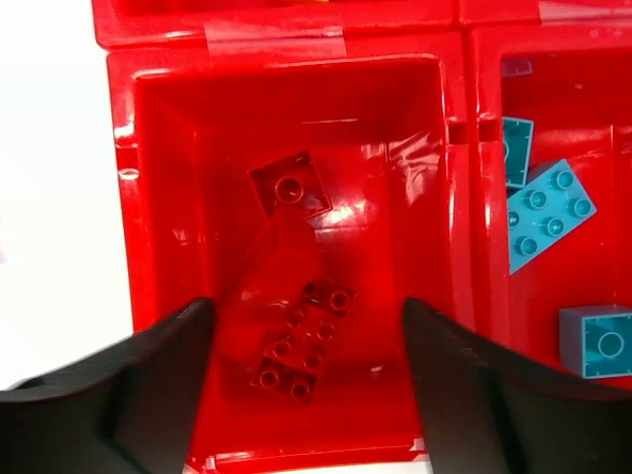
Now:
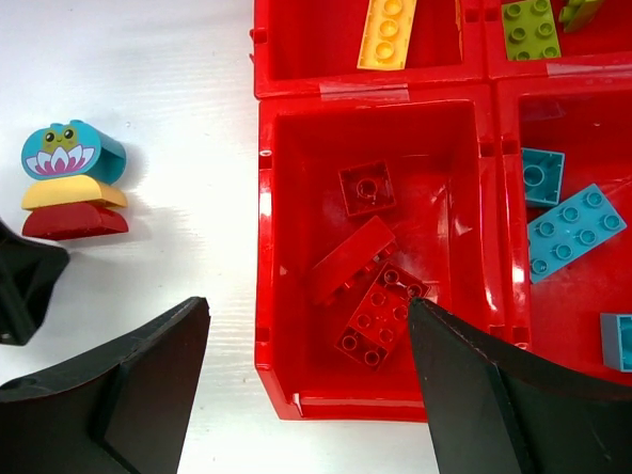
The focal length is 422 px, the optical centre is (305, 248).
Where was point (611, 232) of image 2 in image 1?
[579, 219]
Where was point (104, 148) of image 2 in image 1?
out of view
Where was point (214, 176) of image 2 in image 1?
[67, 153]
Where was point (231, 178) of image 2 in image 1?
[93, 156]
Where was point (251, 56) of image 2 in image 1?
out of view
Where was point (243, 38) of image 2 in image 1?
out of view
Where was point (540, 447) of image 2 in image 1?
on the gripper
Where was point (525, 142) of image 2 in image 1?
hidden
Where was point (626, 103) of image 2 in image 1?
[628, 62]
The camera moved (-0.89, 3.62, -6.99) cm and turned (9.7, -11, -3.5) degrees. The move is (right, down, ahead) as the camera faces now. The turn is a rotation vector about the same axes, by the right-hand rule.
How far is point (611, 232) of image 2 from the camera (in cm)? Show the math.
Match in image 1: (579, 219)
Lens distortion: small
With the camera's turn undone = (579, 219) rotated by (-9.7, 11, 3.5) degrees = (714, 315)
Shift in x = 714 − 611 = 103 px
Pixels from centre = 714 − 305 = 409 px
Depth = (focal length × move right − pixels from centre × move ahead) / shift = (422 × (-0.89) − 409 × (-6.99)) / 103 = (-375.58 − (-2858.91)) / 103 = 2483.33 / 103 = 24.1 cm
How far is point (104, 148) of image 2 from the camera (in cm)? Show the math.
Match in image 1: out of view, so can't triangulate
Estimated depth ≈ 29.2 cm
